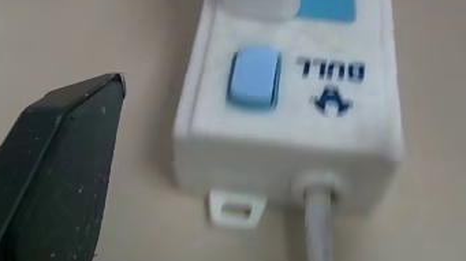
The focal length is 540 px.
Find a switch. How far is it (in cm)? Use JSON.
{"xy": [250, 75], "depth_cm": 13.3}
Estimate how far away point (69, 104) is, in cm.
7.7
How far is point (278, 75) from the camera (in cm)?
13.7
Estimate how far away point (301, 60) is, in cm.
14.1
